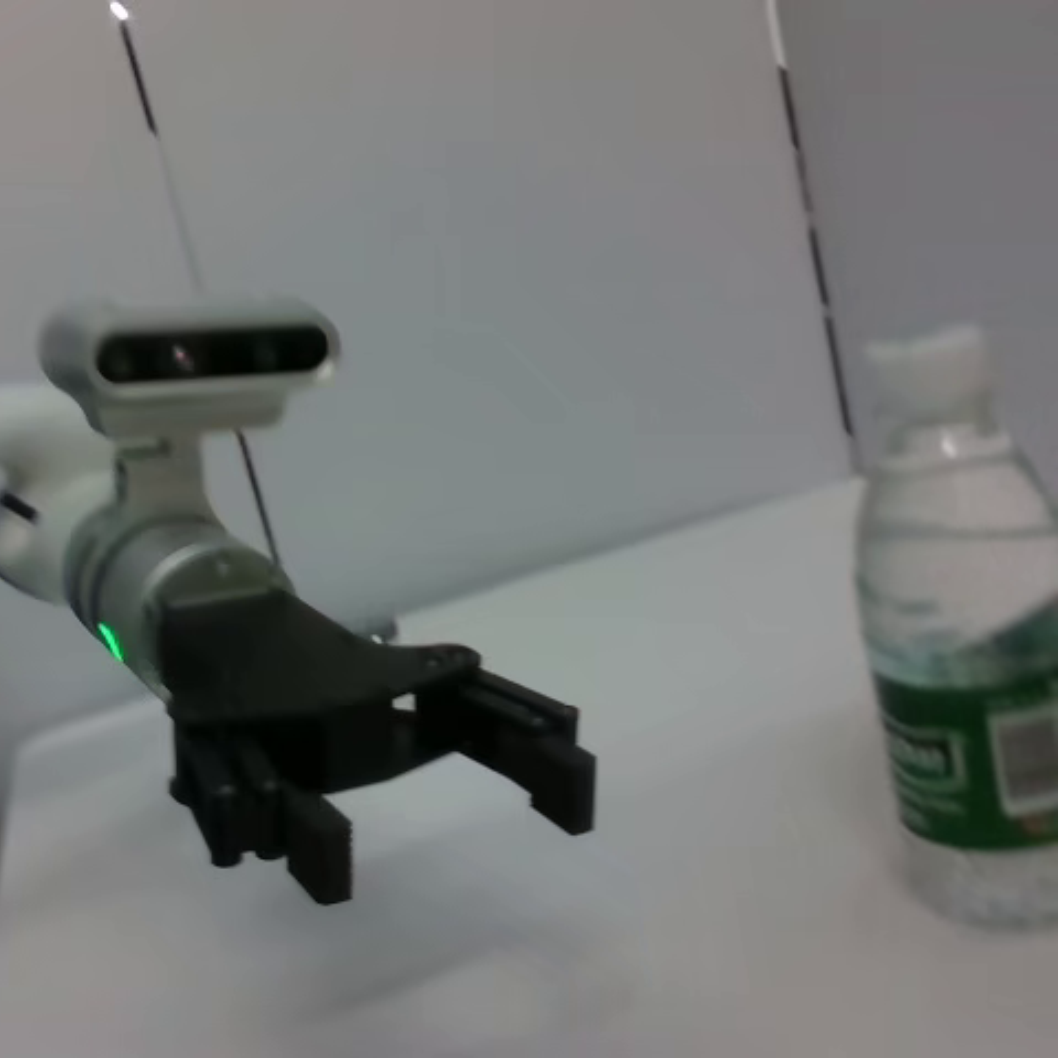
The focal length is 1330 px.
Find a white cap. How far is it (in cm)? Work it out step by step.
Position in the image: (933, 375)
Opposite edges: (925, 338), (941, 418)
Size in pixels = √((941 - 925)² + (418 - 338)²) = 82 px
Real size ≈ 2.2 cm
Depth = focal length · real size / size in pixels = 1330 · 2.2 / 82 = 35.7 cm
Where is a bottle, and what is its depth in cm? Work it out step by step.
Position in the image: (957, 527)
Opposite edges: (956, 329), (956, 918)
Size in pixels = 918 - 329 = 589 px
Real size ≈ 17.5 cm
Depth = focal length · real size / size in pixels = 1330 · 17.5 / 589 = 39.5 cm
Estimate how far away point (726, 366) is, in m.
0.899
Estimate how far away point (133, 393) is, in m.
0.410
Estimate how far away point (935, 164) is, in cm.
75.4
